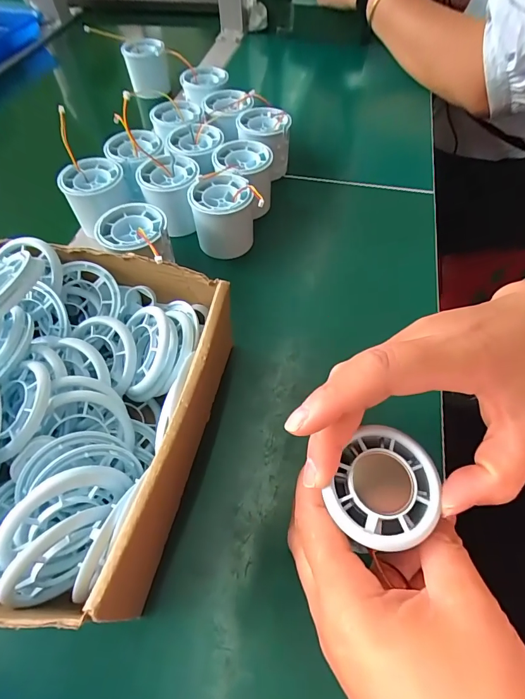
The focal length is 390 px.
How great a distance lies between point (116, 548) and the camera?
159 mm

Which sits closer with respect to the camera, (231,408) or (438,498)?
(438,498)

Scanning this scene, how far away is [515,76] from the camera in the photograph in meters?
0.440

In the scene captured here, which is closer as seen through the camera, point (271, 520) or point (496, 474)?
point (496, 474)

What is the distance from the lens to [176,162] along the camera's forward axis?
35.5 centimetres

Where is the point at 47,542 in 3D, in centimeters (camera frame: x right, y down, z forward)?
(-9.2, 8.3, 16.5)

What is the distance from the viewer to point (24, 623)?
5.87 inches

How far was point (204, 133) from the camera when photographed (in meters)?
0.380

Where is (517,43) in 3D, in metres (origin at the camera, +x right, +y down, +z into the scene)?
(0.273, -0.327, 0.413)

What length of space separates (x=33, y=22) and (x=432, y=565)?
941 millimetres

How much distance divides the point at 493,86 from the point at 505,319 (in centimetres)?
44.3

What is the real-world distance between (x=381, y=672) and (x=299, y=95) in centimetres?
71.9

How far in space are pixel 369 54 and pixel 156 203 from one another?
503mm

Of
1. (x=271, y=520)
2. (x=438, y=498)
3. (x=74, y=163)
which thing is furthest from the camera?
(x=74, y=163)

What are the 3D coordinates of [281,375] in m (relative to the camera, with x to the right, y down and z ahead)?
(0.014, 0.020, 0.287)

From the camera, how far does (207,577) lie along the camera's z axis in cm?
21.5

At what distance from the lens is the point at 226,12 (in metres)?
0.619

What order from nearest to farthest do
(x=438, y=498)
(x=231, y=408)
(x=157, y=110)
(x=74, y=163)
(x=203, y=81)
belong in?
(x=438, y=498) < (x=231, y=408) < (x=74, y=163) < (x=157, y=110) < (x=203, y=81)

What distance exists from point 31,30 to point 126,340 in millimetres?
773

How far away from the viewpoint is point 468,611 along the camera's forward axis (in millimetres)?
148

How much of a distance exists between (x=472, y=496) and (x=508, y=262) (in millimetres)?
870

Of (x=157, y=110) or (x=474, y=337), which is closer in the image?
(x=474, y=337)

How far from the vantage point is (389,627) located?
5.77 inches
